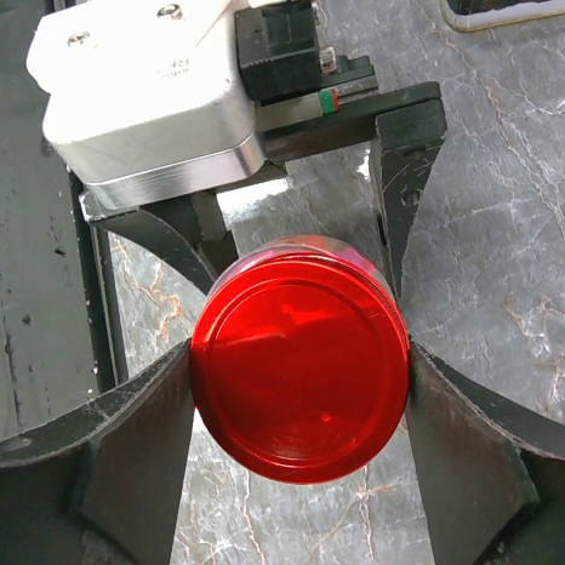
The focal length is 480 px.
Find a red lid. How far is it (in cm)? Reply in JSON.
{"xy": [300, 346], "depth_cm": 13.0}
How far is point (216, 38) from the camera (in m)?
0.096
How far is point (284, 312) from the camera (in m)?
0.131
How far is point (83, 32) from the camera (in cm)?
10.0
